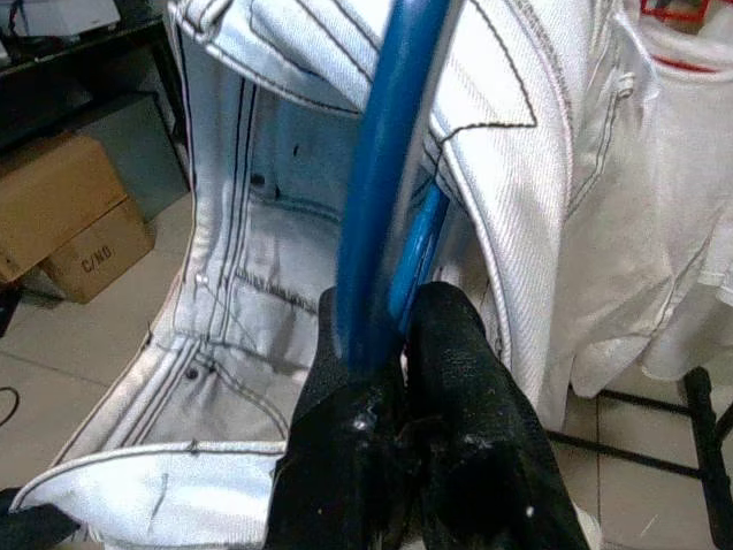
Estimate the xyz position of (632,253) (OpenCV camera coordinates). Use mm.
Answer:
(331, -27, 576)

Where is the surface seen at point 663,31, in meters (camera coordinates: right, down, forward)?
(0.336, -0.276, 0.521)

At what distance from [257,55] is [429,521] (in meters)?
0.105

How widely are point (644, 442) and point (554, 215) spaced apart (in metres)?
1.045

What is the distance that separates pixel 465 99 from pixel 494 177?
0.016 m

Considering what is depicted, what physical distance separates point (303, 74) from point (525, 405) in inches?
3.39

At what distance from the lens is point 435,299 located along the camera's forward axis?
0.079 meters

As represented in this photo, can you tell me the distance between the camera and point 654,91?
1.543ft

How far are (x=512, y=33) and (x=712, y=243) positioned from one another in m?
0.578

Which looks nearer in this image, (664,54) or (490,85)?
(490,85)

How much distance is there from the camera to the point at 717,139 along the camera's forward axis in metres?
0.505

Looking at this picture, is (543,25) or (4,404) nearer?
(543,25)

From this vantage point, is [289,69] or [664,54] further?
[664,54]

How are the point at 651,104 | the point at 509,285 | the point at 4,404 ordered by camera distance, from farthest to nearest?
the point at 4,404, the point at 651,104, the point at 509,285

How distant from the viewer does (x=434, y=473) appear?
62 millimetres

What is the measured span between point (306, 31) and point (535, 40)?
0.052 m

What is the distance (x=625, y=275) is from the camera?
620mm

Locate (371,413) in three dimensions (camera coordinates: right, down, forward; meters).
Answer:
(0.001, 0.018, 0.062)

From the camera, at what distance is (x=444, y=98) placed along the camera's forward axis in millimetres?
84

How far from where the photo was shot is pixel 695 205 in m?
0.543

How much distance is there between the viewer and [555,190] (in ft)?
0.319

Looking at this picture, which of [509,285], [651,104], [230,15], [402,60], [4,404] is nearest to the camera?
[402,60]

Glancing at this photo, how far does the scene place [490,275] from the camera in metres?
0.085
